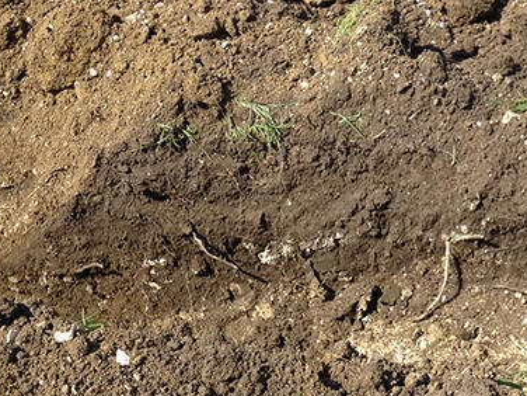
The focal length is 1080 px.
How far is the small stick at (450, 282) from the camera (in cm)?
342.0
